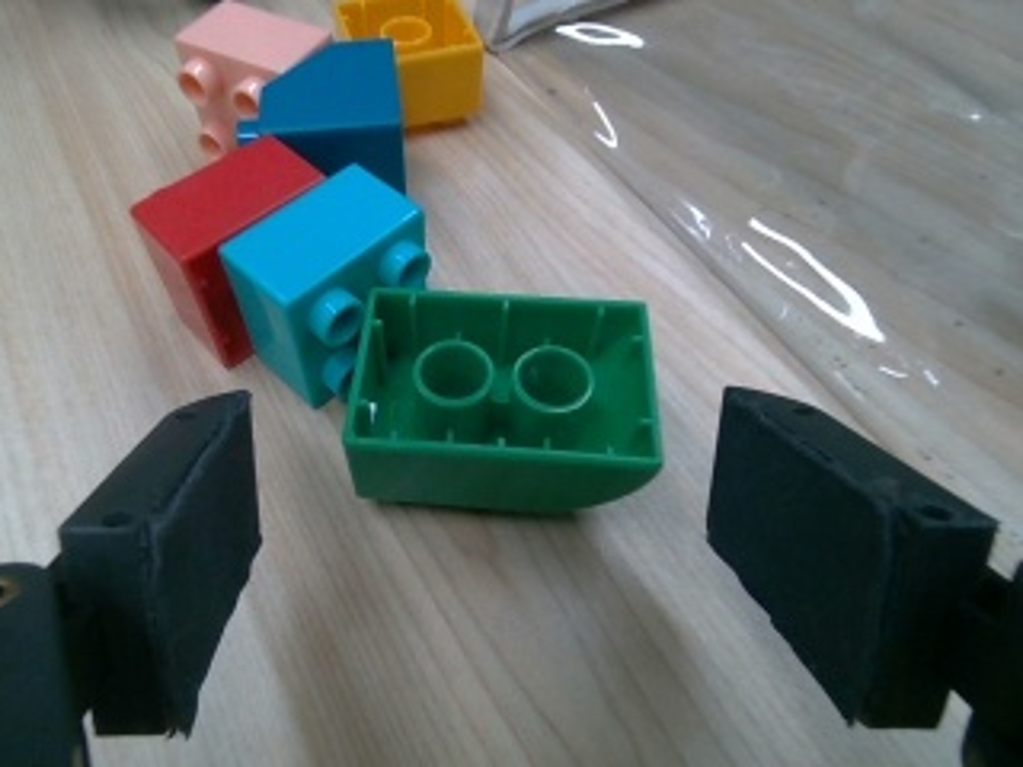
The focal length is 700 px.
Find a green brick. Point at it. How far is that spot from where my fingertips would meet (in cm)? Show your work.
Where the fingertips would meet: pixel (479, 424), depth ≈ 11.2 cm
Green brick: pixel (500, 397), depth ≈ 11.5 cm
Forward = object depth − fingertip depth = 11.5 − 11.2 = 0.3 cm
Right of the fingertips ≈ 0.4 cm
Down from the fingertips ≈ -0.4 cm
Total distance = √(forward² + right² + down²) = √(0.3² + 0.4² + (-0.4)²) = 0.6 cm
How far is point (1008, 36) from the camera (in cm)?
20.4
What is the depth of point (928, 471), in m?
0.13
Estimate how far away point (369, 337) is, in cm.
11.5
